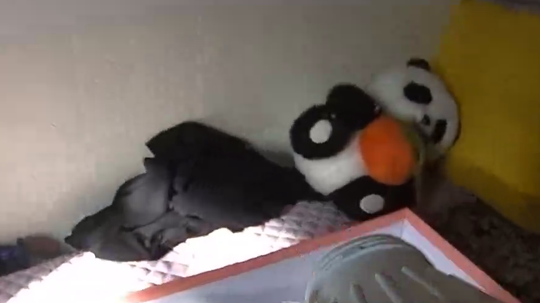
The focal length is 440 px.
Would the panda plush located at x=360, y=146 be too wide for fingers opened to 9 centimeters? yes
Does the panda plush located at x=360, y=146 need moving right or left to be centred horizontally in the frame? left
